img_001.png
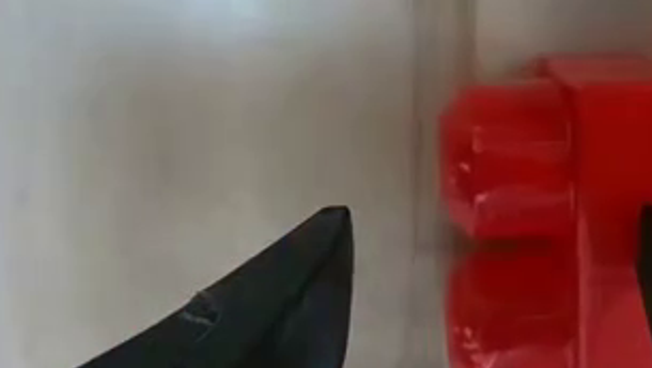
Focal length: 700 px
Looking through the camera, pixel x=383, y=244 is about 0.142 m away.
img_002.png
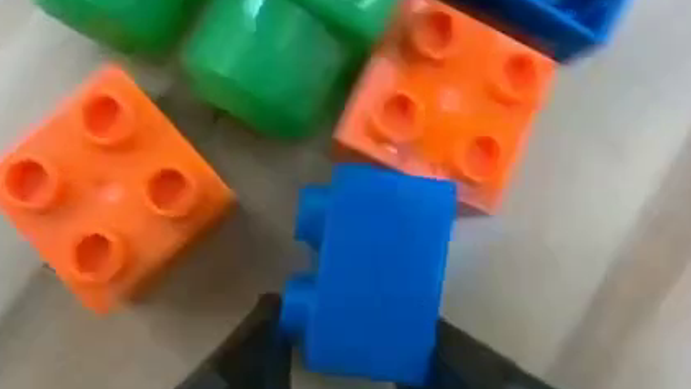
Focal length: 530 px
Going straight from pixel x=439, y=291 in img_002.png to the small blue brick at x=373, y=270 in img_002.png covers 0.010 m.
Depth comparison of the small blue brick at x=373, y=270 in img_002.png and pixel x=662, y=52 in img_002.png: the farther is pixel x=662, y=52 in img_002.png.
